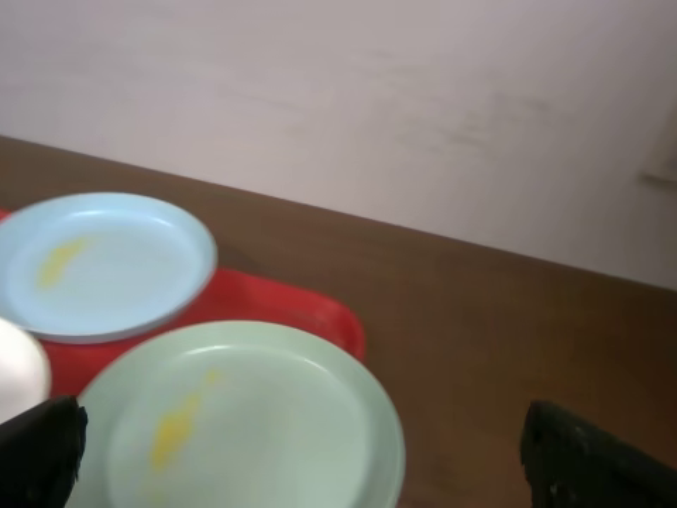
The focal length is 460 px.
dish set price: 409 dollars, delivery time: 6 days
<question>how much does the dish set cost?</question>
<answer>409 dollars</answer>
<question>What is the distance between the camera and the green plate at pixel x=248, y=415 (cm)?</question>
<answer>approx. 29.0cm</answer>
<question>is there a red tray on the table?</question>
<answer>yes, there is</answer>
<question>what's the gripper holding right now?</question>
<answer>nothing, it's empty</answer>
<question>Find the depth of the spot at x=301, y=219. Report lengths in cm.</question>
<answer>approx. 58.2cm</answer>
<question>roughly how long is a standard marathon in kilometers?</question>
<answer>about 42 km</answer>
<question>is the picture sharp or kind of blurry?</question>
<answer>kind of blurry</answer>
